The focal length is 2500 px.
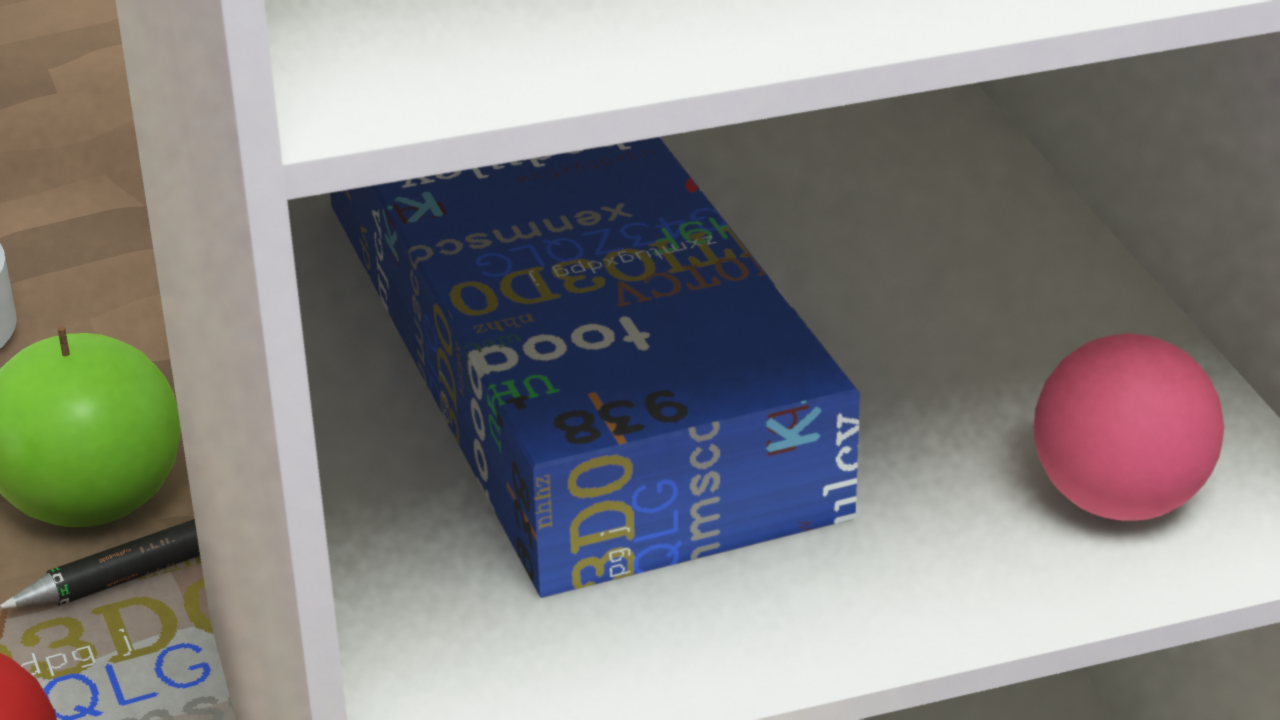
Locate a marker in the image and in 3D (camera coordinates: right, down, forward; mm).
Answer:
(111, 567), at (-171, 67, 808)

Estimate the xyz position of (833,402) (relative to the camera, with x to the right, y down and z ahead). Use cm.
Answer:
(4.3, 1.0, 56.0)

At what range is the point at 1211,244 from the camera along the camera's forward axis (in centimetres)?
62.9

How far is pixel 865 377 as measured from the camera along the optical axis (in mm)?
630

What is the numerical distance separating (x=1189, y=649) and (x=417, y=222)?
9.58 inches

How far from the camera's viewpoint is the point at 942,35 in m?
0.456

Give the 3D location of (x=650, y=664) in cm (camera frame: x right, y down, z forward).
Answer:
(0.2, 6.6, 54.1)

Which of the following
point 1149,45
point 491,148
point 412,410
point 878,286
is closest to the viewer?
point 491,148

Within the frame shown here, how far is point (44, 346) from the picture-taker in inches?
32.51

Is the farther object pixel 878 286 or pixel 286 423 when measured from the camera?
pixel 878 286

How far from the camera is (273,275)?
0.432 metres

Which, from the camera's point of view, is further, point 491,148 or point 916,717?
point 916,717

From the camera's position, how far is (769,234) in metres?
0.688

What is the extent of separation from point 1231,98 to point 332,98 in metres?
0.257

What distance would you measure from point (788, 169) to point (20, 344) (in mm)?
354

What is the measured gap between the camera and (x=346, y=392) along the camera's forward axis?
62.9cm

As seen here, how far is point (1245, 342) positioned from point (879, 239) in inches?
4.30

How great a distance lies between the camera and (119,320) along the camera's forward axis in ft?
3.108
